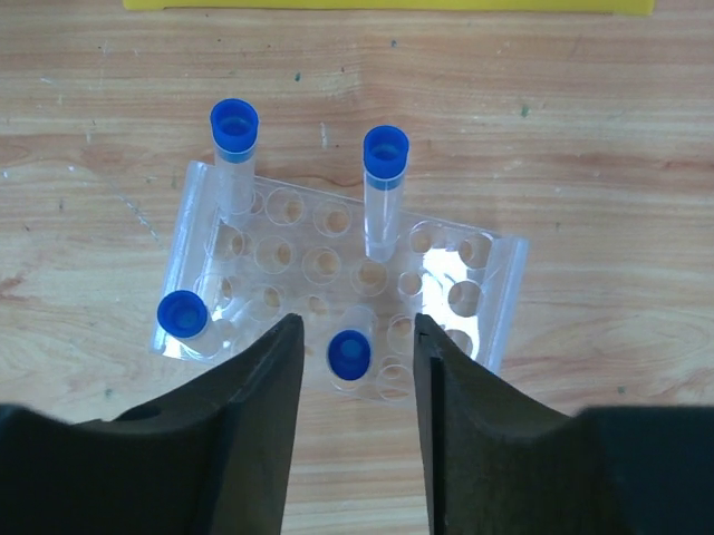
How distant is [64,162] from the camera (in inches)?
8.64

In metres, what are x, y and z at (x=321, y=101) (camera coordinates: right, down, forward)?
(-0.016, -0.075, 0.216)

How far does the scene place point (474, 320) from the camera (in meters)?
0.216

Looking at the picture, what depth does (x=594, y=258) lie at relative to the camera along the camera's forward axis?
0.214 meters

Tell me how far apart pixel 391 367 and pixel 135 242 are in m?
0.128

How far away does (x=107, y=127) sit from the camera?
219mm

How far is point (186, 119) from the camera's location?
8.57 inches

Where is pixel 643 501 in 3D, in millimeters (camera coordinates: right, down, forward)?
(18, 15, 29)

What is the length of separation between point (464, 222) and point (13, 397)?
0.218 meters

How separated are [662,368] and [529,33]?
166 millimetres

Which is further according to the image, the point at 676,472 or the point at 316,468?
the point at 316,468

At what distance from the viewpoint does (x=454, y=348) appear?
11.0 cm

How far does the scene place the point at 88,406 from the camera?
0.222 m

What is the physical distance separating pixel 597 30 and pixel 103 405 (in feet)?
0.926

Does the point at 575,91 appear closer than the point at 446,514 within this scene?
No

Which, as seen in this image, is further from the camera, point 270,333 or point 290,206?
point 290,206

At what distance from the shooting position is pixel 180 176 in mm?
218

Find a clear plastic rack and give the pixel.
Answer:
(469,280)
